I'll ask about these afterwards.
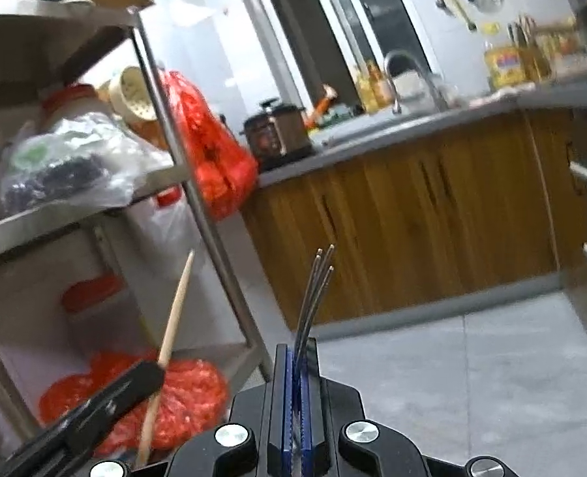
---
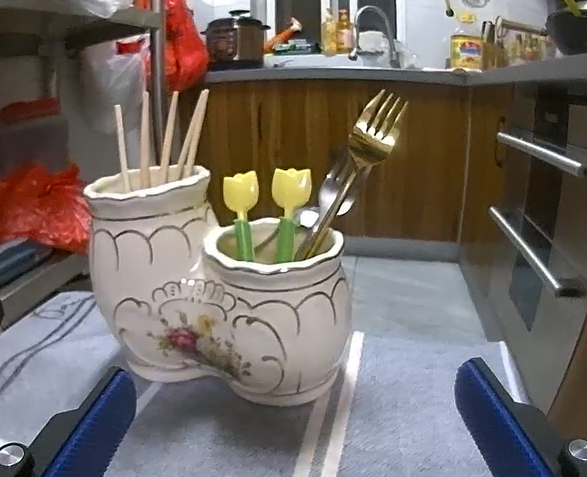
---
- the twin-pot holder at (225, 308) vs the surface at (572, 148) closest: the twin-pot holder at (225, 308)
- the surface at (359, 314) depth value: 4 feet
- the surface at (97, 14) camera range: 2 feet
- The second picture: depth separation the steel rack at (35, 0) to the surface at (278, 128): 4 feet
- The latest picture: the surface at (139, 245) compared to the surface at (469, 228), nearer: the surface at (139, 245)
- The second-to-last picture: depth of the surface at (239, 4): 6 feet
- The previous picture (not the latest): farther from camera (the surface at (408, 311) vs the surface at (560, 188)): the surface at (408, 311)
